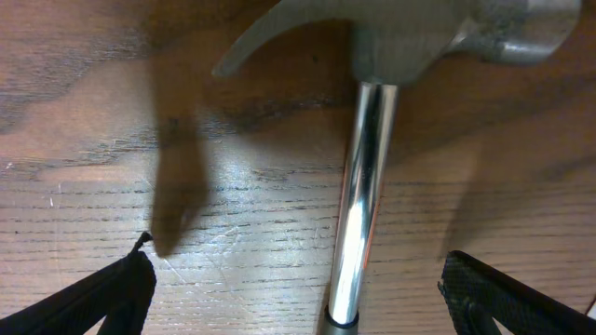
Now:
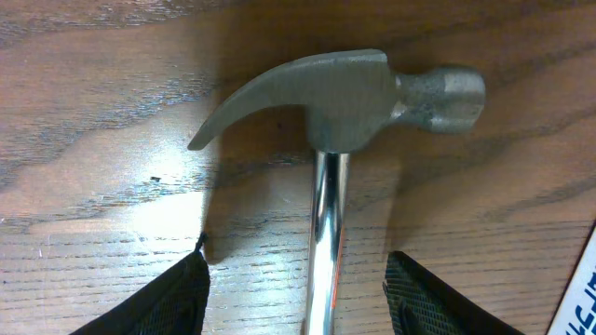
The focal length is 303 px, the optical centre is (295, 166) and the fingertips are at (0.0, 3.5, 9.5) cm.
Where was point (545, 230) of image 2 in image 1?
out of view
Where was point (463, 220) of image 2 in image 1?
[514, 177]
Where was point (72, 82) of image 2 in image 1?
[77, 1]
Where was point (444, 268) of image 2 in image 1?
[487, 232]
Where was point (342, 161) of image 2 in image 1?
[389, 96]
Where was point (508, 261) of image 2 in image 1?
[560, 227]
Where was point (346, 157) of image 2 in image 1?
[395, 92]
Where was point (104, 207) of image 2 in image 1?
[117, 153]
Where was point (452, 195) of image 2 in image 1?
[505, 148]
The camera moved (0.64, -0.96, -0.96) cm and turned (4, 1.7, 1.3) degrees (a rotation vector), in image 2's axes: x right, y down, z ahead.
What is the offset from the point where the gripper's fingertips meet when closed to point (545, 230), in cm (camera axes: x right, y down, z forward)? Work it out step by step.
Match in image 1: out of view, so can't triangulate
Depth ≈ 9.9 cm
Right of the camera = (x − centre x) × depth ÷ focal length = (545 − 295) × 9.9 ÷ 303 = 8.2 cm
Down from the camera = (y − centre y) × depth ÷ focal length = (230 − 166) × 9.9 ÷ 303 = 2.1 cm
Offset = (right, down, depth) − fingertips = (8.2, 2.1, 9.9) − (0.0, 3.5, 9.5) = (8.2, -1.4, 0.4) cm
Is that point where the fingertips would close? no
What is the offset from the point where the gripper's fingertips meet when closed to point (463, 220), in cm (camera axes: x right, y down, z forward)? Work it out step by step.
Match in image 1: (514, 177)
Lens distortion: small
With the camera's turn undone = (514, 177) rotated by (-4, -1.7, -1.3) degrees = (502, 193)
Disparity in x = 502 − 463 = 39 px
Pixels from centre = 502 − 295 = 207 px
Depth = (focal length × move right − pixels from centre × move ahead) ÷ disparity = (303 × 0.64 − 207 × (-0.96)) ÷ 39 = (193.92 − (-198.72)) ÷ 39 = 392.64 ÷ 39 = 10.1 cm
Right of the camera = (x − centre x) × depth ÷ focal length = (463 − 295) × 10.1 ÷ 303 = 5.6 cm
Down from the camera = (y − centre y) × depth ÷ focal length = (220 − 166) × 10.1 ÷ 303 = 1.8 cm
Offset = (right, down, depth) − fingertips = (5.6, 1.8, 10.1) − (0.0, 3.5, 9.5) = (5.6, -1.7, 0.6) cm
Is that point where the fingertips would close? no
